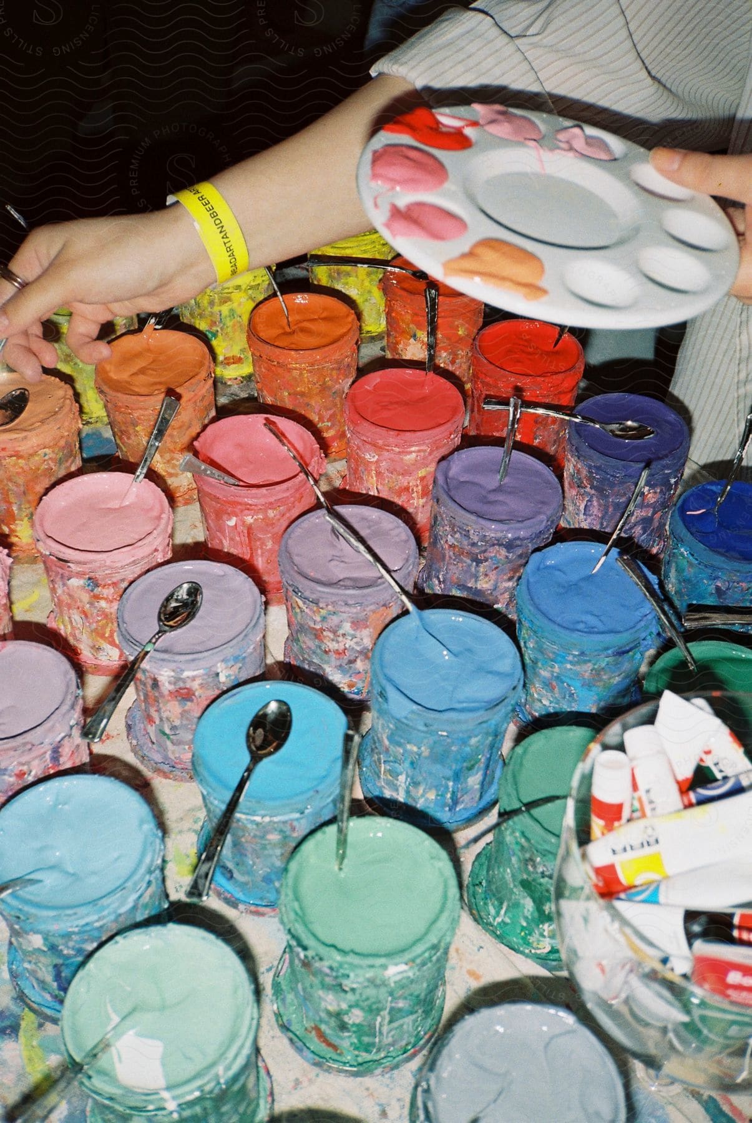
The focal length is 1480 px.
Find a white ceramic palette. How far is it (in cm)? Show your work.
Location: (550, 220)
Edge pixels: (357, 170), (735, 274)
Span in the image = sqrt((735 - 357)**2 + (274 - 170)**2) = 392 px
Physical span ~ 17.0 cm
Distance from the camera = focal length * physical span / span in the image = 1480 * 17.0 / 392 = 64.2 cm
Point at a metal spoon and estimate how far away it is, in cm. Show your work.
Location: (259, 750)
Edge pixels: (190, 898), (280, 701)
Span in the image = sqrt((280 - 190)**2 + (898 - 701)**2) = 217 px
Physical span ~ 10.1 cm
Distance from the camera = focal length * physical span / span in the image = 1480 * 10.1 / 217 = 68.9 cm
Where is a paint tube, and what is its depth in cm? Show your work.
Location: (651, 774)
Edge pixels: (638, 725), (660, 814)
Span in the image = sqrt((660 - 638)**2 + (814 - 725)**2) = 92 px
Physical span ~ 3.5 cm
Distance from the camera = focal length * physical span / span in the image = 1480 * 3.5 / 92 = 56.3 cm
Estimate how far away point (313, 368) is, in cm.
88.1
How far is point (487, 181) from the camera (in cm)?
66.5
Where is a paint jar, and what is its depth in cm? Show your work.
Location: (364, 946)
Edge pixels: (344, 1069), (384, 820)
Span in the image = sqrt((384 - 344)**2 + (1069 - 820)**2) = 252 px
Physical span ~ 10.9 cm
Distance from the camera = focal length * physical span / span in the image = 1480 * 10.9 / 252 = 64.0 cm
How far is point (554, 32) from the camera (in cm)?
78.9
